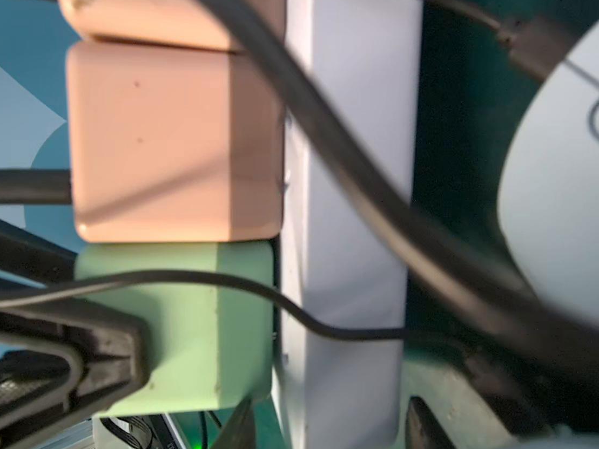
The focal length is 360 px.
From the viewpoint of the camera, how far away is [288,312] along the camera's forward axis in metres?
0.078

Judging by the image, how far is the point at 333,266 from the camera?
0.078 metres

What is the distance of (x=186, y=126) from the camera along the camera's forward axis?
7.7cm

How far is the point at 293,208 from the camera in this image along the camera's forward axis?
80mm

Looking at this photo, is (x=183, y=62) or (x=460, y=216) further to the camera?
(x=460, y=216)

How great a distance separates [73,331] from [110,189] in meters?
0.029

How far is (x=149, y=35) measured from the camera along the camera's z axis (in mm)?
74

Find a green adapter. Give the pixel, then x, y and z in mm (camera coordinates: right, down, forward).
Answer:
(208, 342), at (-20, 25, 85)

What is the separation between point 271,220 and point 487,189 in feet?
0.183

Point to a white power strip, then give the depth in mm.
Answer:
[379, 99], 74 mm

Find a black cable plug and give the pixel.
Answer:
(530, 47)

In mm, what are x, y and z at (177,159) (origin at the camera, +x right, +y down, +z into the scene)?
(-25, -13, 78)

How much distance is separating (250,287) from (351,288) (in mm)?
22

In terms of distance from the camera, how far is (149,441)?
0.305 meters

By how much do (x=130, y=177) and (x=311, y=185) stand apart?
3.7 centimetres

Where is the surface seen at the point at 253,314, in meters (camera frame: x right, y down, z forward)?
(-0.011, 0.020, 0.088)

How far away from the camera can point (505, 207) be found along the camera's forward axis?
0.211ft

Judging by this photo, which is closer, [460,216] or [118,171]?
[118,171]

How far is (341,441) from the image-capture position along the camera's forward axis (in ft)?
0.280
